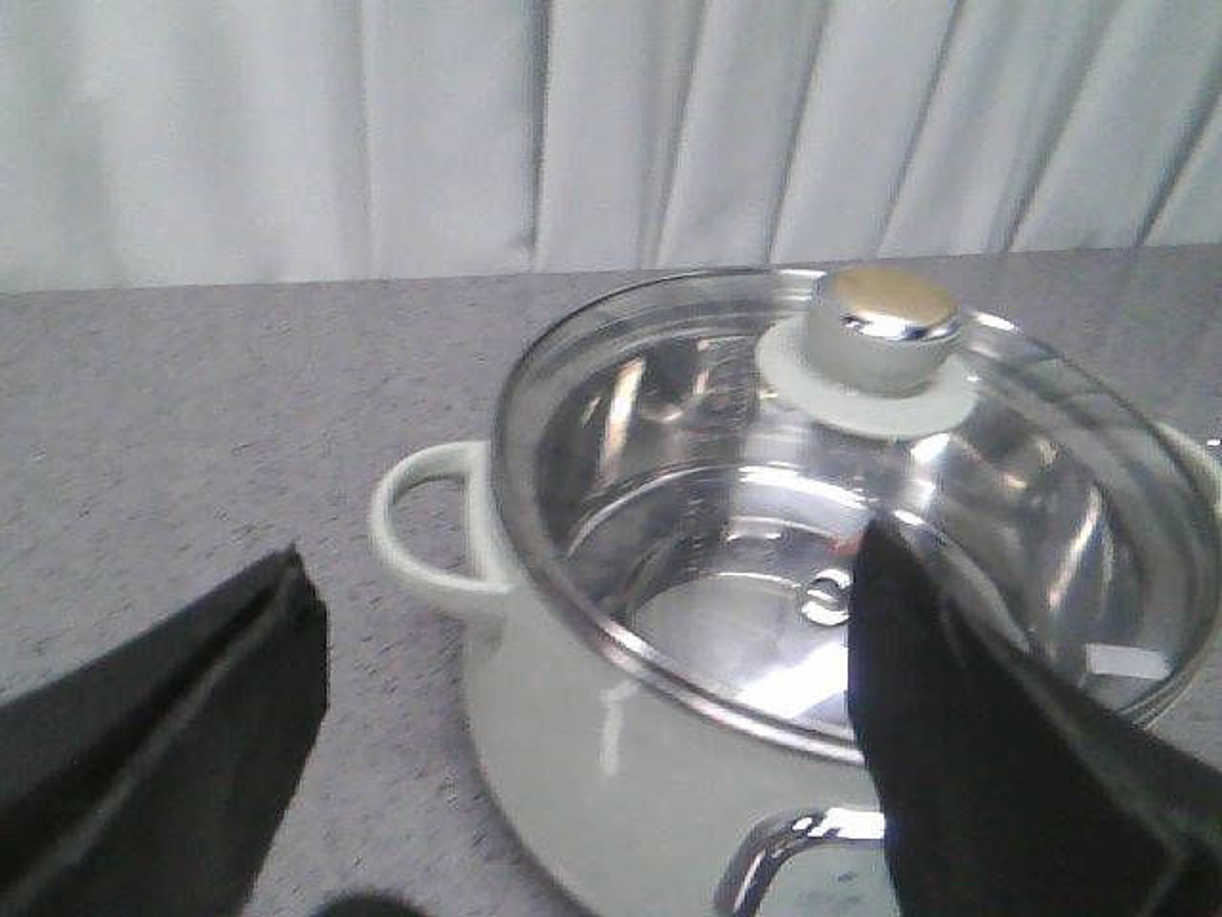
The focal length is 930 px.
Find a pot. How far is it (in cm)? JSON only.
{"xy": [701, 440], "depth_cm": 42.0}
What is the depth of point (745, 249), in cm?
73.6
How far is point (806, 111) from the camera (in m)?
0.68
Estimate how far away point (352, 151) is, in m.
0.60
